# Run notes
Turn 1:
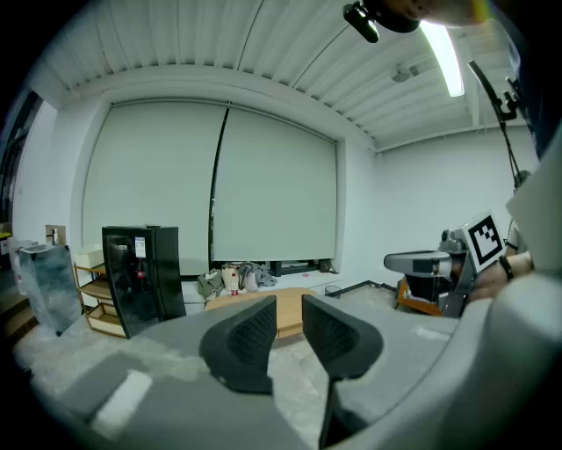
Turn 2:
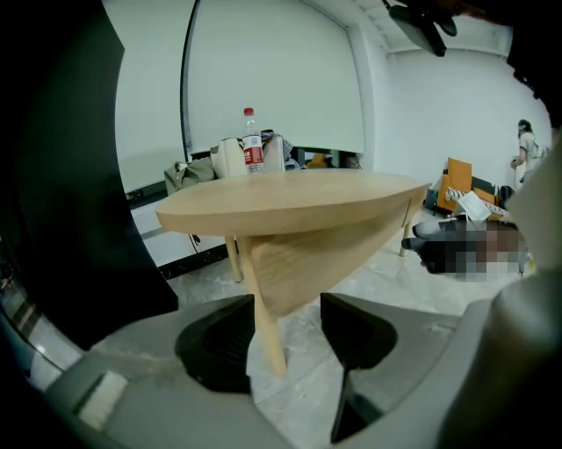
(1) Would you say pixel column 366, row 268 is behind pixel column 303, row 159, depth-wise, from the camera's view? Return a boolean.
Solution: false
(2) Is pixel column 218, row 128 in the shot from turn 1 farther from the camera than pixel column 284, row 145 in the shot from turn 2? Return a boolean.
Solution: true
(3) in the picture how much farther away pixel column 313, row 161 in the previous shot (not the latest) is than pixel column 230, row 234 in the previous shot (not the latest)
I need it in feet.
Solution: 1.4 ft
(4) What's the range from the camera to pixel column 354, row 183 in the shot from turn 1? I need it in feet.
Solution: 6.3 ft
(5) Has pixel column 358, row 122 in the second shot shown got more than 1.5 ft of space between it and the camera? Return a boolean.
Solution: true
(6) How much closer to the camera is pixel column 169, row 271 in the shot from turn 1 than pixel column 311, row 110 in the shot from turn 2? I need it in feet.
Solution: 0.5 ft
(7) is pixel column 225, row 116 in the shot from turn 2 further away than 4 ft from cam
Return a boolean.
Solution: false
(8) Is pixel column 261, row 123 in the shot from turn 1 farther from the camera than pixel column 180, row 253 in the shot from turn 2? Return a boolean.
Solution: true
